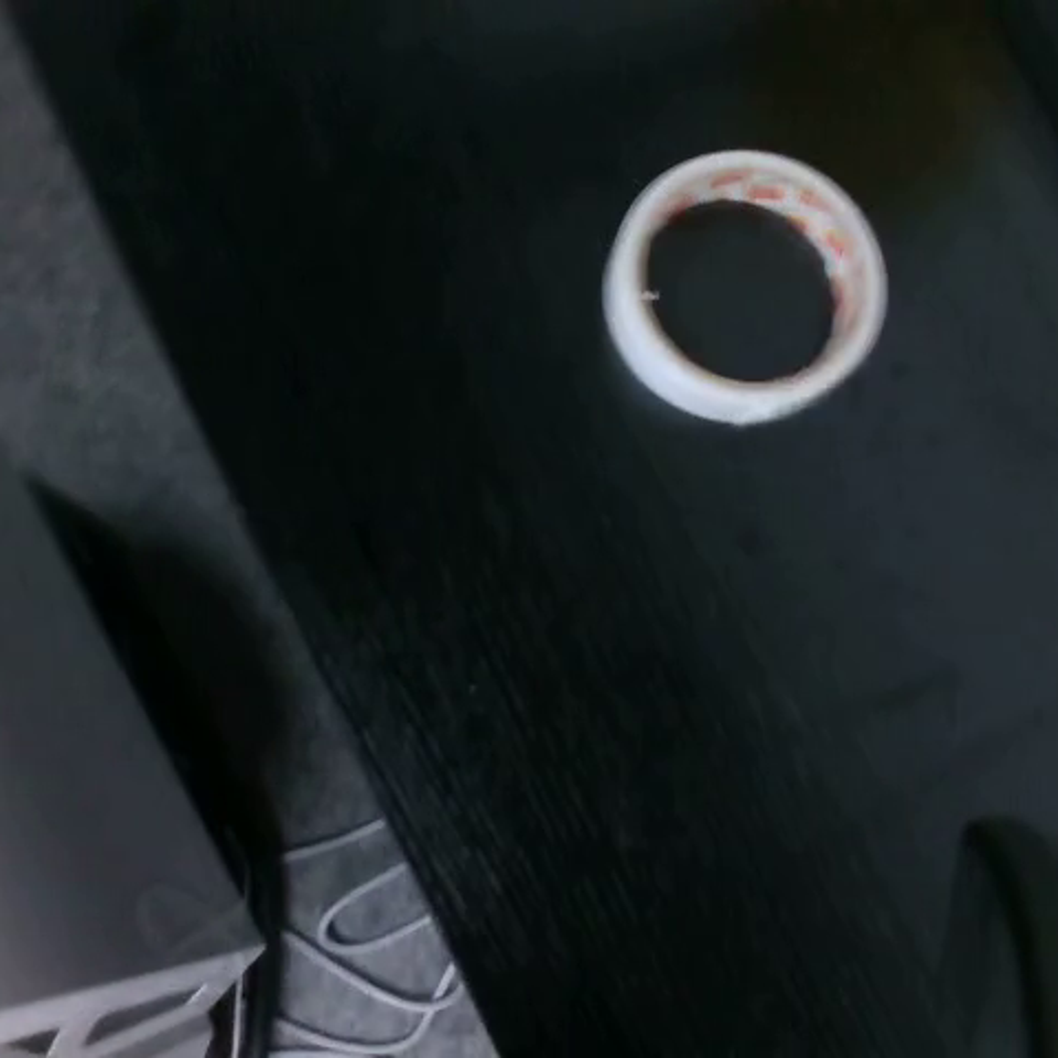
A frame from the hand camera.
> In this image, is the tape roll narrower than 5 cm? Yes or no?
No
